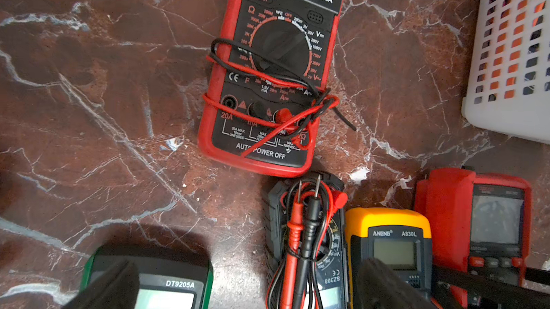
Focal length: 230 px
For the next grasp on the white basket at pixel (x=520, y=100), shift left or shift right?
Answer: right
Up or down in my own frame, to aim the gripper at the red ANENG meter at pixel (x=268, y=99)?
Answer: up
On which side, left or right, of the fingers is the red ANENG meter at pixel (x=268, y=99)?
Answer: right
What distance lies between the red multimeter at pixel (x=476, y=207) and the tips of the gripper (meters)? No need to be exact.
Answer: 0.21
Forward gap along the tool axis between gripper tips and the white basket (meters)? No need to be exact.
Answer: 0.11
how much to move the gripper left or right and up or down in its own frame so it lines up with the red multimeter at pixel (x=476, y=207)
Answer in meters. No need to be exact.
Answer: right by 0.19 / down by 0.05
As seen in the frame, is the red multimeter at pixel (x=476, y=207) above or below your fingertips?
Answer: above
